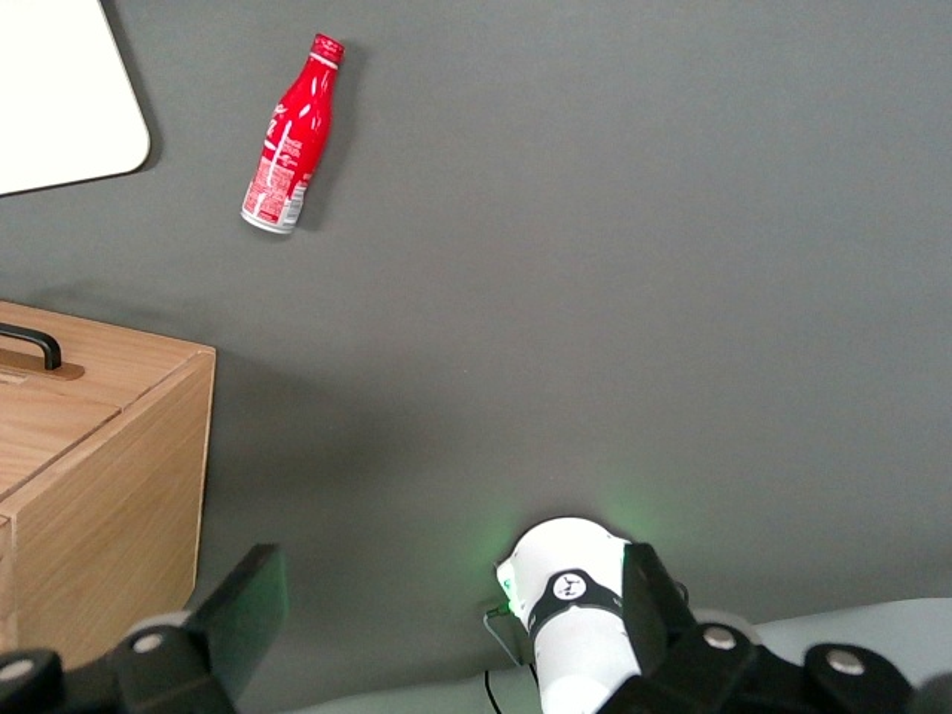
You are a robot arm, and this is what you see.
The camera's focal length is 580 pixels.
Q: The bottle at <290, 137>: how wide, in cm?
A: about 5.2 cm
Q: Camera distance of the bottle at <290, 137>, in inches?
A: about 20.9 in
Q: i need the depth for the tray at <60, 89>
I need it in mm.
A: about 555 mm
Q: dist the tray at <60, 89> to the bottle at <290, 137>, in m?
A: about 0.242 m
